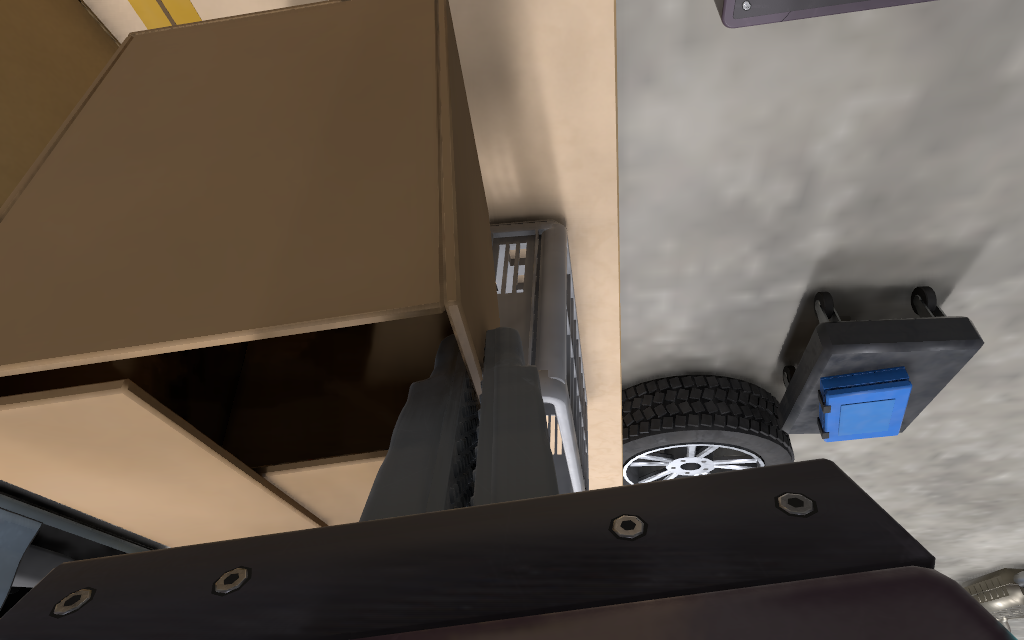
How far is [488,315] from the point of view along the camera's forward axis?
0.207 metres

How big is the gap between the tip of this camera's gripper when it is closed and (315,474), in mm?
70

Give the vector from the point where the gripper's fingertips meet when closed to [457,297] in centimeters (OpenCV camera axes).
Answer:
(-0.3, -2.0, -6.1)

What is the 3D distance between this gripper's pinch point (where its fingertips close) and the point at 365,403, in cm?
10.2

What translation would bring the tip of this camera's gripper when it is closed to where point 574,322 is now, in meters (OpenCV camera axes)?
(0.088, -0.012, 0.473)

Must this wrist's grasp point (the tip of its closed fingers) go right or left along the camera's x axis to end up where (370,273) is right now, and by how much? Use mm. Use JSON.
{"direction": "left", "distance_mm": 26}

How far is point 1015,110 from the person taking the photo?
913 mm

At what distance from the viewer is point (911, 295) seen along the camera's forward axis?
4.231ft

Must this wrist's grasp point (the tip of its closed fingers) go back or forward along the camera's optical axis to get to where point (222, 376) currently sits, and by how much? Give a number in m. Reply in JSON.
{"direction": "forward", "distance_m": 0.080}

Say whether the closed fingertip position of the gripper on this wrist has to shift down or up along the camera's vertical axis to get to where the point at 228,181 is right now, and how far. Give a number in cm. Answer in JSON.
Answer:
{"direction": "up", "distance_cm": 5.7}

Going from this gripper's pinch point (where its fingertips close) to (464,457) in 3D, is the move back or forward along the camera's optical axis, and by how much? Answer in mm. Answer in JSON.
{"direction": "back", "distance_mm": 64}

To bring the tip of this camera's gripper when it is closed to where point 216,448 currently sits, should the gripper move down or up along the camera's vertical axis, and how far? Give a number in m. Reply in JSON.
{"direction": "down", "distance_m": 0.023}

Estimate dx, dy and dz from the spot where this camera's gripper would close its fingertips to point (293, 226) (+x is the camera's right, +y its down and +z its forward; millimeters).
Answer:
(-51, -41, -40)

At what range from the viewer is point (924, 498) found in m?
2.326

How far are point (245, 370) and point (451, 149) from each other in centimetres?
19.1

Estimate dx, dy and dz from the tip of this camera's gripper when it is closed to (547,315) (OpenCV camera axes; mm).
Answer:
(42, -19, 289)

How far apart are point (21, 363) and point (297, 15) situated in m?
0.177

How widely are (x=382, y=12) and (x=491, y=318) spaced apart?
0.136m

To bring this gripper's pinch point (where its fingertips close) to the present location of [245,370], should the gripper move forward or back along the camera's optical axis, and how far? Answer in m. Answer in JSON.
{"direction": "forward", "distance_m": 0.096}

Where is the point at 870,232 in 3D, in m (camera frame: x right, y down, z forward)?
(0.783, -0.191, 1.150)
